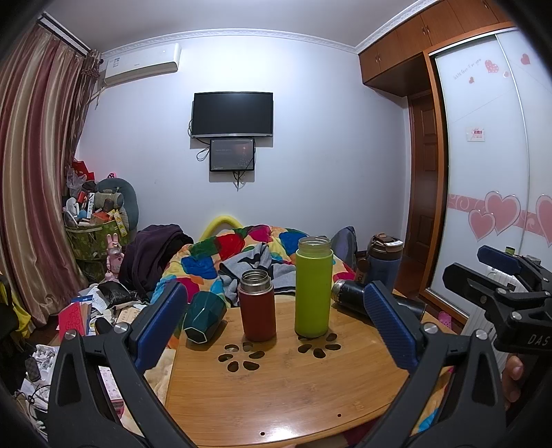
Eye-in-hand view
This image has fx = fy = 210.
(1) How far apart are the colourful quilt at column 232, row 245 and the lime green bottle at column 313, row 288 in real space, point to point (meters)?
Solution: Around 0.713 m
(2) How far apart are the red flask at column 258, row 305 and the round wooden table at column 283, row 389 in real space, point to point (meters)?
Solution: Around 0.144 m
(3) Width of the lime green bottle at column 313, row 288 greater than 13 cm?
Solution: No
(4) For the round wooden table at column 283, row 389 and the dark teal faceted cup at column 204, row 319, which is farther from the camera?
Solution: The dark teal faceted cup
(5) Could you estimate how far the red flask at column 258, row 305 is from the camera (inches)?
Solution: Around 12.7 in
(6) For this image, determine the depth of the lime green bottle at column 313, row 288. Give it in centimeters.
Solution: Around 32.8 cm
